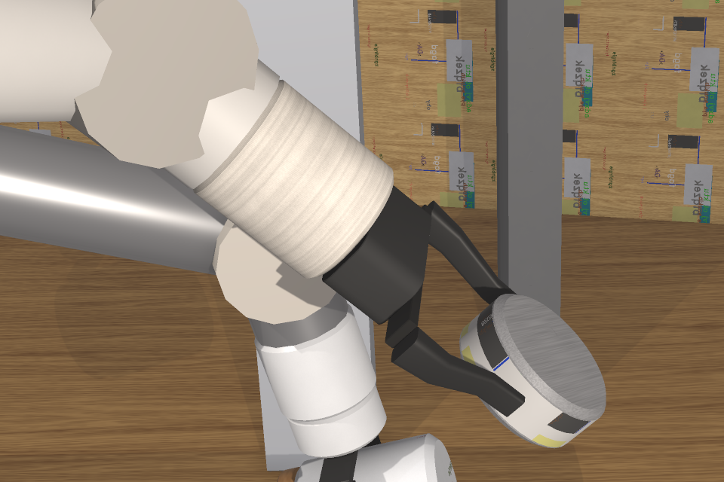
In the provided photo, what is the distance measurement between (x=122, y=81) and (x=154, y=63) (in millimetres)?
18

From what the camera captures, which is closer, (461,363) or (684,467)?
(461,363)

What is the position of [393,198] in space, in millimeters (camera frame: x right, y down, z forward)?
(17, -23, 768)

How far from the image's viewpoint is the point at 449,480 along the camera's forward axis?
1067 millimetres

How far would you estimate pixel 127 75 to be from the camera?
0.67 m

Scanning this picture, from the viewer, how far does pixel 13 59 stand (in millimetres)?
611

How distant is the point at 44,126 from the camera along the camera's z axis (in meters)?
3.90

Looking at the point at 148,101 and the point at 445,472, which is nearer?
the point at 148,101

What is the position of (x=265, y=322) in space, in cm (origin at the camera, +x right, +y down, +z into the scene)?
(-6.6, 5.6, 97.9)

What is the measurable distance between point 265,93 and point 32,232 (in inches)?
10.24

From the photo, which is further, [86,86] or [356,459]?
[356,459]

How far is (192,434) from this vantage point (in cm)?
274.6

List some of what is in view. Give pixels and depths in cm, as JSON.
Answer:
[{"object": "can", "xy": [537, 369], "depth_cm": 75.2}]

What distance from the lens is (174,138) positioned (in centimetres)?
69.0

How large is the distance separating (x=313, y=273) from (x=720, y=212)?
9.521ft

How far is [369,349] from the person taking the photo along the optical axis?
2.50 m

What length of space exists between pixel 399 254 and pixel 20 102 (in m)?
0.21

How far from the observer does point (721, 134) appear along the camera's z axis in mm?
3414
